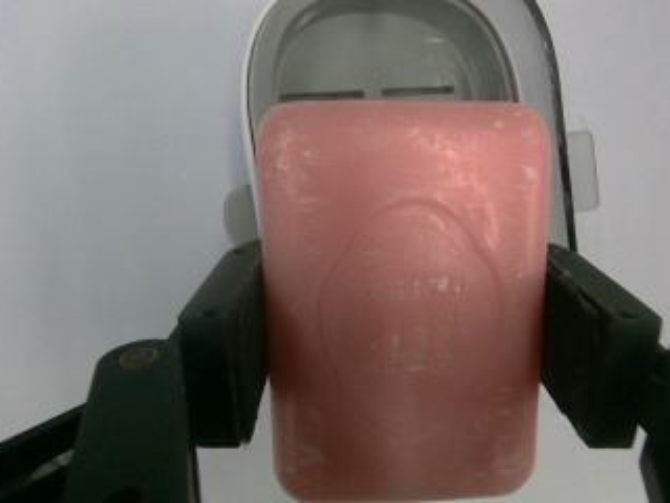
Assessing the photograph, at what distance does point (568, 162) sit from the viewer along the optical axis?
17.4 cm

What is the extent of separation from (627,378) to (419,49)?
0.14 m

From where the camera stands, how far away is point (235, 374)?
7.2 centimetres

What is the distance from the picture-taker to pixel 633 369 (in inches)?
2.66

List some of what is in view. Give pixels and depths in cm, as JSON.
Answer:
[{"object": "oval grey-white soap dish", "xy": [394, 53], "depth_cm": 16.4}]

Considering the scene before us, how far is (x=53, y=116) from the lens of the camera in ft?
0.57

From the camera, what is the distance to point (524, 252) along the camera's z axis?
0.08 meters

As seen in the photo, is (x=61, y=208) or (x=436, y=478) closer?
(x=436, y=478)

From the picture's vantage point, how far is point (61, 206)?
0.577ft

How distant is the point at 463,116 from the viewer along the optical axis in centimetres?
7.8

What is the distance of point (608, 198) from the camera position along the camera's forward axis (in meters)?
0.18

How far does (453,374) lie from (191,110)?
0.14m

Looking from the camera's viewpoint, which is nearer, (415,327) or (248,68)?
(415,327)

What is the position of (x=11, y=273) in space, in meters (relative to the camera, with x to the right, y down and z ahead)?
(-0.121, 0.008, 0.177)

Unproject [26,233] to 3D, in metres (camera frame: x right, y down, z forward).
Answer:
(-0.115, -0.007, 0.176)

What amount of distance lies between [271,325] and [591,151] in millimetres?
155

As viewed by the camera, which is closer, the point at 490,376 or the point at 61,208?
the point at 490,376

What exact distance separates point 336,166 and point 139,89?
0.422 ft
